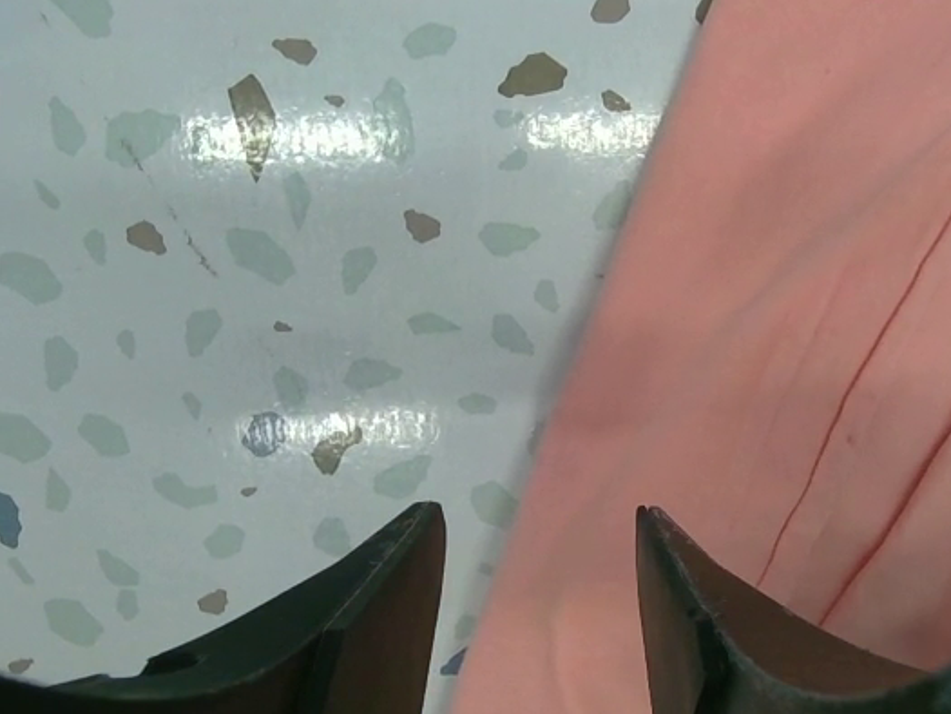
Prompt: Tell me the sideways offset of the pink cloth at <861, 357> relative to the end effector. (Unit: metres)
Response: Right: 0.100 metres.

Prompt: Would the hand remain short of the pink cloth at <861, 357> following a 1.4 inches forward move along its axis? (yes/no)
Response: Yes.

